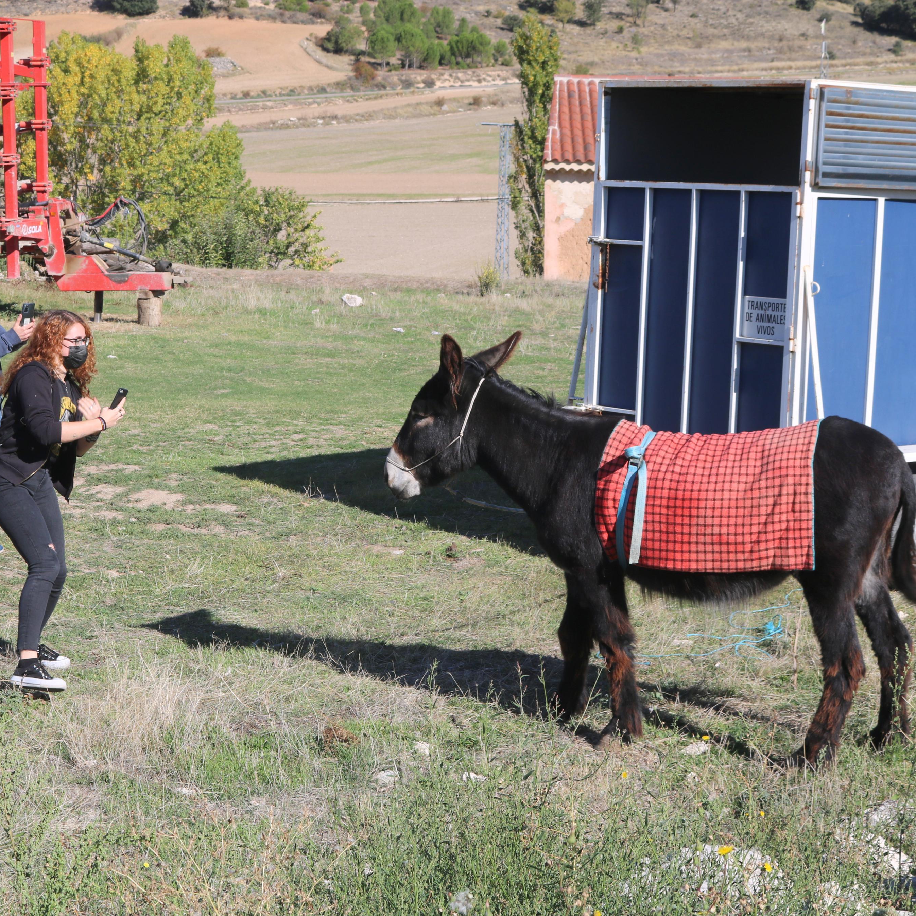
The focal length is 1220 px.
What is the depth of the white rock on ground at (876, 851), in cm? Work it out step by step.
Endpoints: (851, 832), (909, 874)
True span ≈ 24.3 cm
Span in the image = √((909 - 851)² + (874 - 832)²) = 72 px
Depth = focal length · true span / span in the image = 1220 · 24.3 / 72 = 411.8 cm
